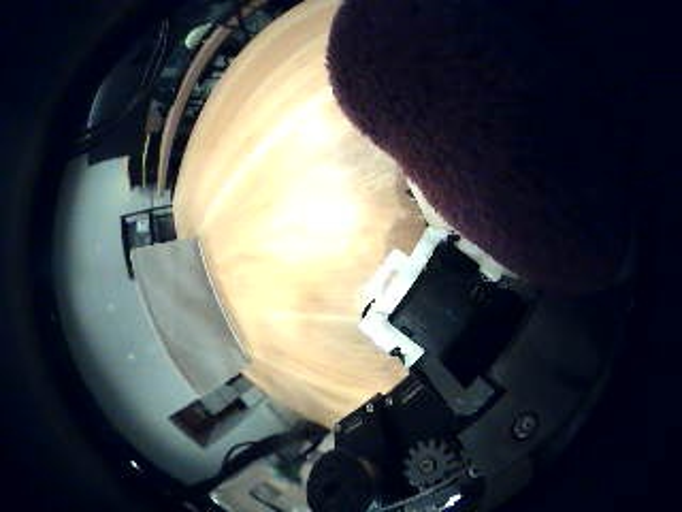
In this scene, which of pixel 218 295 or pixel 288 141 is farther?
pixel 218 295

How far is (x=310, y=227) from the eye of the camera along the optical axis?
113 mm

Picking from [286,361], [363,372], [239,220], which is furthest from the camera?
[286,361]

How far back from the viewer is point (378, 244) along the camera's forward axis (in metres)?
0.09

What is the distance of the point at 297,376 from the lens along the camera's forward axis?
20.1cm

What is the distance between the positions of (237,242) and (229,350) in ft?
0.89

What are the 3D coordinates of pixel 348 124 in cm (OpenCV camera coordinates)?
(0.6, -7.7, 8.0)

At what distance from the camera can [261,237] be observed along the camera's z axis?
0.15 metres

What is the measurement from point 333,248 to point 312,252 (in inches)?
0.77

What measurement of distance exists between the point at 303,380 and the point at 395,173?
0.906 feet

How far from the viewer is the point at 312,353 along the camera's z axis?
157 millimetres

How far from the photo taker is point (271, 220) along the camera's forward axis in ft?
0.44

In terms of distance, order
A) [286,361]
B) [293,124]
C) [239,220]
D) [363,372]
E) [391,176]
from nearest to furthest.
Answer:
[391,176] < [293,124] < [363,372] < [239,220] < [286,361]

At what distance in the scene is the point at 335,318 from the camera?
124mm

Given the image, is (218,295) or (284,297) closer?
(284,297)

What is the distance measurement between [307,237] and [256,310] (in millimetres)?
151

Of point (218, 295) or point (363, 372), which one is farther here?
point (218, 295)

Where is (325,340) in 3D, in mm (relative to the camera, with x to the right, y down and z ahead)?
(-13, 84, 139)

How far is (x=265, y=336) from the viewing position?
208 mm

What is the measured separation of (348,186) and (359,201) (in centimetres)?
1.1

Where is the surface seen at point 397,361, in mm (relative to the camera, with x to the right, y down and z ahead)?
(46, 86, 105)

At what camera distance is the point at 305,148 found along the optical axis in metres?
0.10

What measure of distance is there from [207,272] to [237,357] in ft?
0.66
